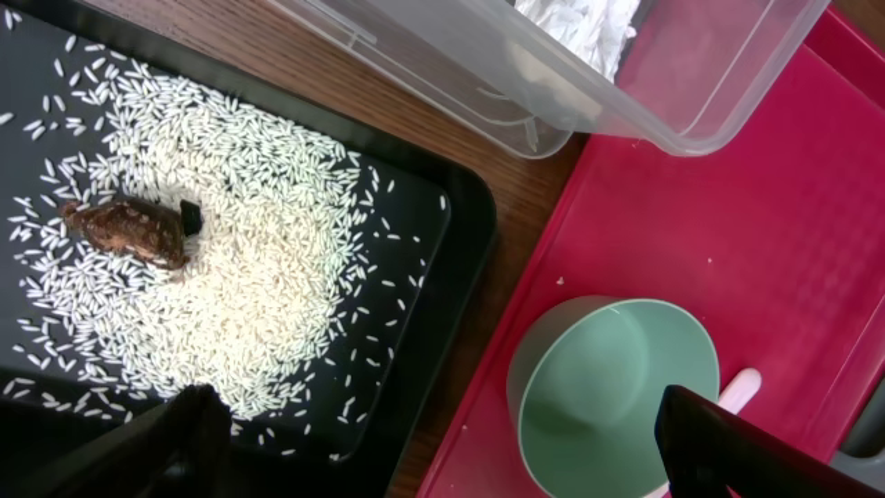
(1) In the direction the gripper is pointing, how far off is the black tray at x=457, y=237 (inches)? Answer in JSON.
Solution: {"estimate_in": 5.6}
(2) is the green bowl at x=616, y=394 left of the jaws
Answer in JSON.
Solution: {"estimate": false}
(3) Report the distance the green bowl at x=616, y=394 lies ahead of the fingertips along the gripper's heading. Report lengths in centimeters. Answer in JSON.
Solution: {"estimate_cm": 14.4}
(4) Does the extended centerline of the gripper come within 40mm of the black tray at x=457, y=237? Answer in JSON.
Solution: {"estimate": true}
